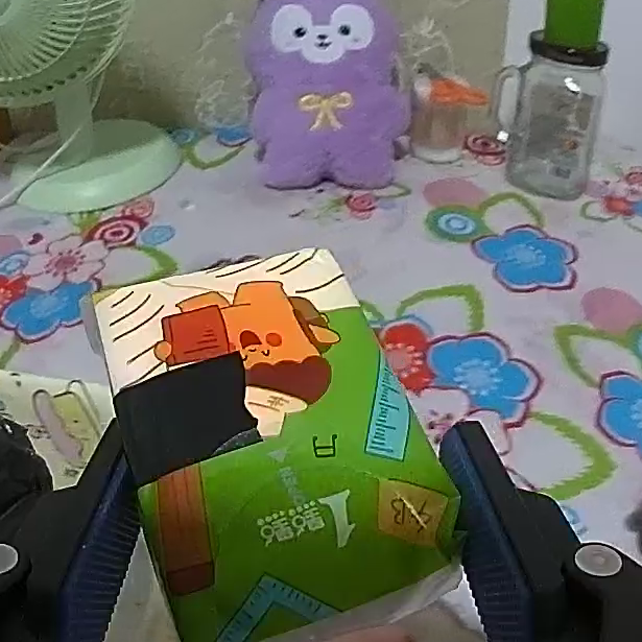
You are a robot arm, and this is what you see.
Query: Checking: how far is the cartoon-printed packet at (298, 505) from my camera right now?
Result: 9 cm.
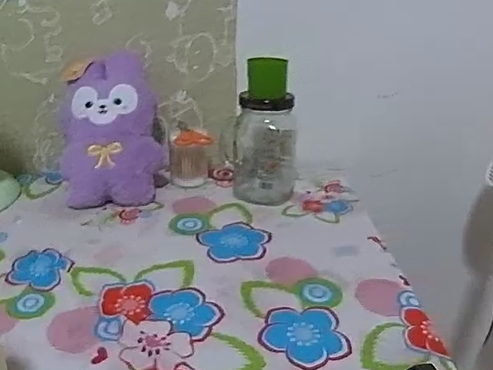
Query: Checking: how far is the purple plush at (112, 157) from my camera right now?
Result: 62 cm.
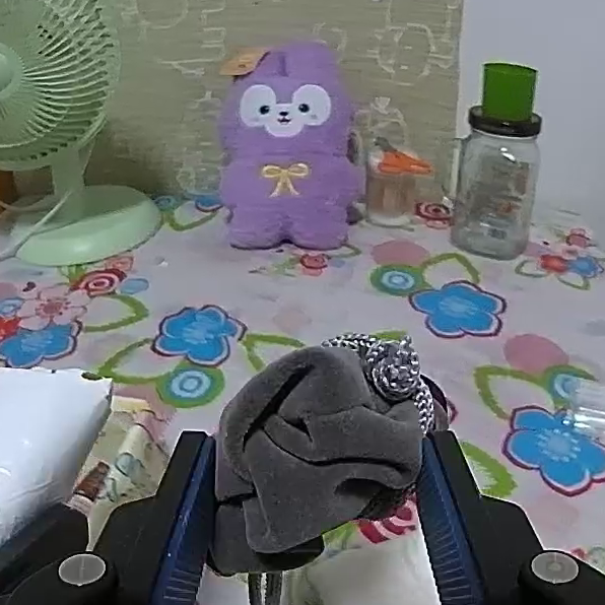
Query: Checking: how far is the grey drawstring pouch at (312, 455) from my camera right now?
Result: 10 cm.
